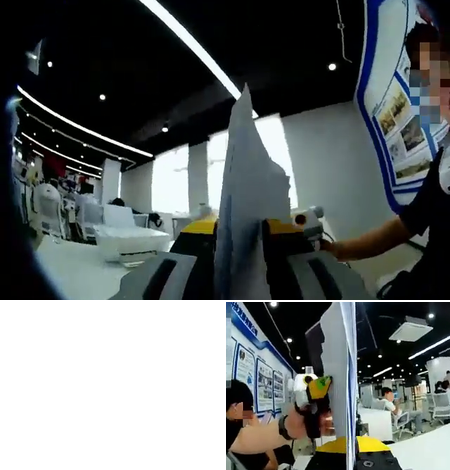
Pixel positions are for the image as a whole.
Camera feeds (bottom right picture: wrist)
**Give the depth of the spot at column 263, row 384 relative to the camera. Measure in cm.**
Around 273.9 cm.

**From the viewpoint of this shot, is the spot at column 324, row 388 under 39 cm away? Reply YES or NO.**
YES.

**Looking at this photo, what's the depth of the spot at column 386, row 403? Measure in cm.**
That's 263.1 cm.

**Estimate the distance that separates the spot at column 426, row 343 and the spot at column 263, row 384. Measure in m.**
~4.899 m

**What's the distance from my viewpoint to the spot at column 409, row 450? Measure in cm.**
Depth: 49.4 cm.

